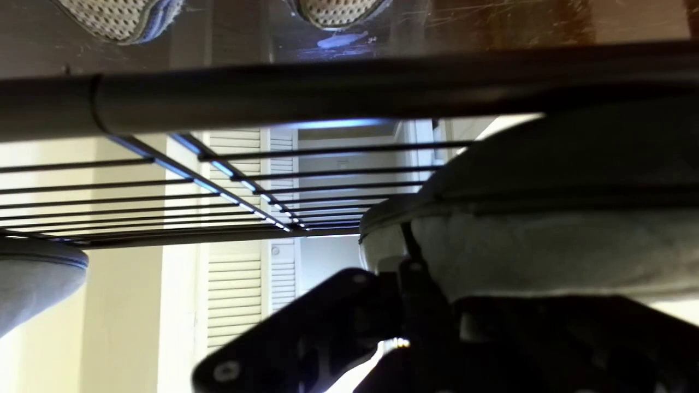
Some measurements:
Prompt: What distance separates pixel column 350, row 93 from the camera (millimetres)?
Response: 86

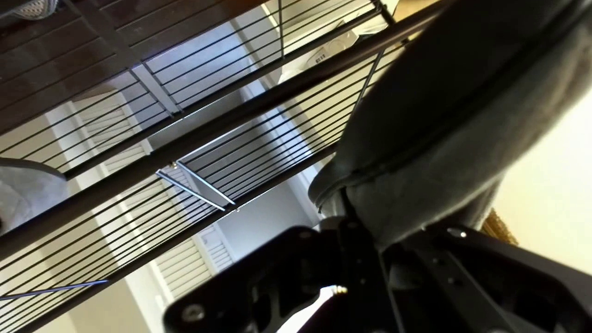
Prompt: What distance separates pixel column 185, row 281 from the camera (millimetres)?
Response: 1529

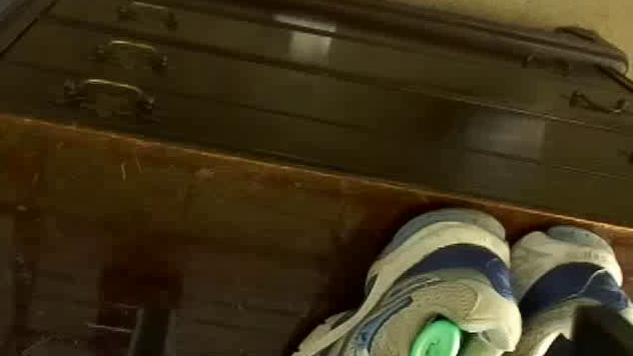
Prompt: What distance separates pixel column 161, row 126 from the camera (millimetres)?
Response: 557

